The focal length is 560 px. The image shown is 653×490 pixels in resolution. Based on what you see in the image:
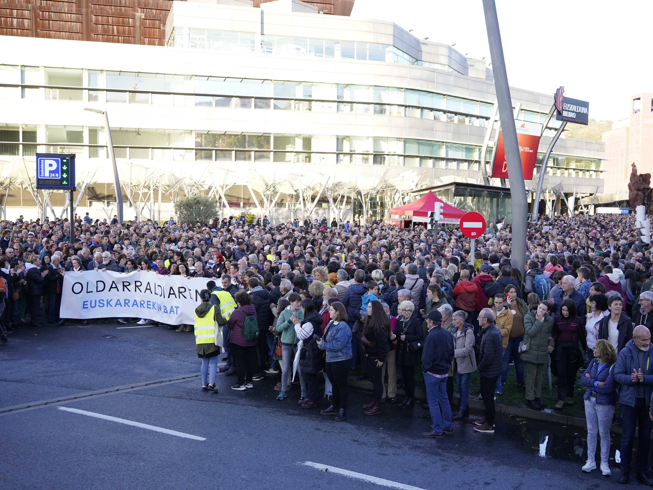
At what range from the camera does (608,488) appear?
5838 mm

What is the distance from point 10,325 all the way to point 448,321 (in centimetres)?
1034

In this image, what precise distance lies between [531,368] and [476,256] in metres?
6.24

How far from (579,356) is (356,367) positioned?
391cm

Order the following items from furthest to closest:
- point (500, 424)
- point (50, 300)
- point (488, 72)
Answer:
1. point (488, 72)
2. point (50, 300)
3. point (500, 424)

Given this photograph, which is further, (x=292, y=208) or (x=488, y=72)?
(x=488, y=72)

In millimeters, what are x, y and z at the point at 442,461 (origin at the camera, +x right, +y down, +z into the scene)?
(1329, 2484, 6425)

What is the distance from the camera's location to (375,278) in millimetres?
10474

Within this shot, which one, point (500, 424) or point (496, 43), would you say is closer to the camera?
point (500, 424)

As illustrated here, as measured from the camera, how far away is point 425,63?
67088 millimetres

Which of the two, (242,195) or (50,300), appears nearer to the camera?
(50,300)

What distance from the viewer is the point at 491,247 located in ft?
58.3

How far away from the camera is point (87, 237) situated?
21.4 m

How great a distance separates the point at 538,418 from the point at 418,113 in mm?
54098

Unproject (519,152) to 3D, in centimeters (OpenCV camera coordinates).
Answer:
(408, -195, 1186)

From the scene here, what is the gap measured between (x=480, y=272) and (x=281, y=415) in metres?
5.03

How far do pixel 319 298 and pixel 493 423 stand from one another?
3253mm

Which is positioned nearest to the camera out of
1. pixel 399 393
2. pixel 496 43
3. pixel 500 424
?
pixel 500 424

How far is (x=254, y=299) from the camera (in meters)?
9.50

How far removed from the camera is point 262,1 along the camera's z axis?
7234 centimetres

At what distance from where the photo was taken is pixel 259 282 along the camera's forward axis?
966 cm

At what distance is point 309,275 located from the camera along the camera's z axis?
11853 millimetres

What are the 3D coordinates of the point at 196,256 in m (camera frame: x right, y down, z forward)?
(-3.38, 0.30, 14.63)
